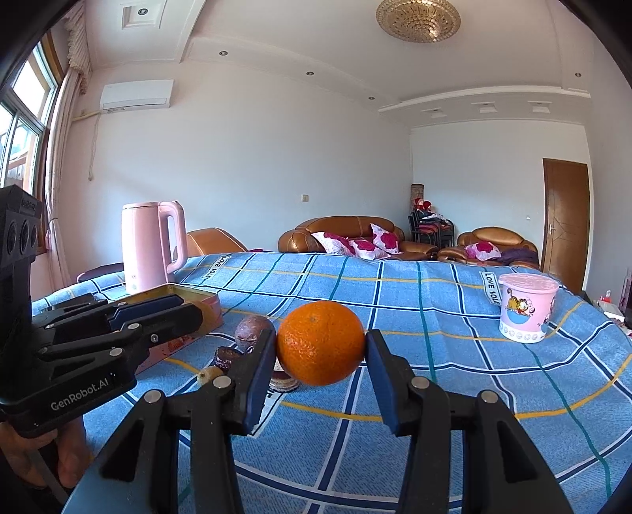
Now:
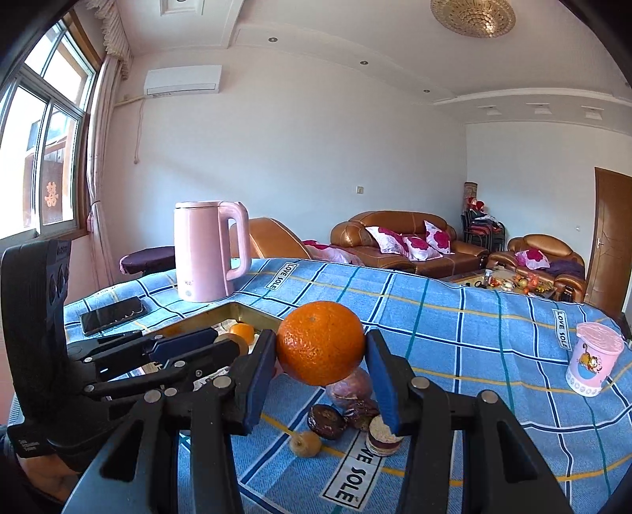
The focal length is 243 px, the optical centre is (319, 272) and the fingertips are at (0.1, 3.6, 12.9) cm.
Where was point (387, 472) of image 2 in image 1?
[285, 405]
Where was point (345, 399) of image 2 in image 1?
[247, 341]
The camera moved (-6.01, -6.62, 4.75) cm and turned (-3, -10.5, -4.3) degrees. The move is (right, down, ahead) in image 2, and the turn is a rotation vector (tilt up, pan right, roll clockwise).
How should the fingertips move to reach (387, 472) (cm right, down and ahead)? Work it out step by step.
Same point in image 1: (285, 405)
Lens distortion: too large to triangulate
Depth ~ 14.8 cm
Right of the camera ~ 5.8 cm
Down from the camera ~ 17.0 cm
Offset = (right, down, depth) - fingertips = (5.8, 17.0, 14.8) - (0.1, 3.6, 12.9) = (5.7, 13.4, 1.9) cm
Would the fingertips close on that exact spot? no
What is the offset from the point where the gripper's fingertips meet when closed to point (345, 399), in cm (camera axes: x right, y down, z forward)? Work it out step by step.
Same point in image 1: (247, 341)
Lens distortion: too large to triangulate
Depth ~ 21.0 cm
Right of the camera ~ 2.5 cm
Down from the camera ~ 12.2 cm
Offset = (right, down, depth) - fingertips = (2.5, 12.2, 21.0) - (0.1, 3.6, 12.9) = (2.4, 8.6, 8.1) cm
Would the fingertips close on that exact spot? no
